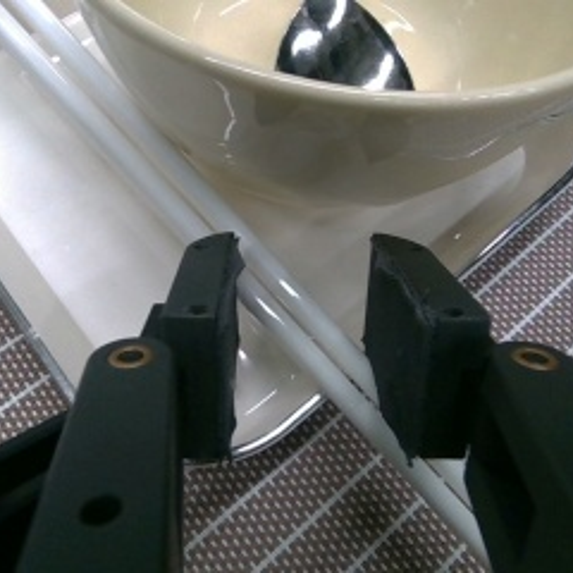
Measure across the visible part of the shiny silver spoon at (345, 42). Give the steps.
Actual size ≈ 2.8 cm
Endpoints: (285, 34), (394, 49)
Size in pixels = √((394 − 285)² + (49 − 34)²) = 110 px
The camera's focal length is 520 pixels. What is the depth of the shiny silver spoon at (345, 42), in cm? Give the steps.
Distance from the camera = focal length × actual size / size in pixels = 520 × 2.8 / 110 = 13.2 cm
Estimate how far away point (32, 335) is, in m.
0.11
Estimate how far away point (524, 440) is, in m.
0.06
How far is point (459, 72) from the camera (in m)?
0.14
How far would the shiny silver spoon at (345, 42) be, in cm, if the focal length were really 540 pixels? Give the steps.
Distance from the camera = focal length × actual size / size in pixels = 540 × 2.8 / 110 = 13.7 cm
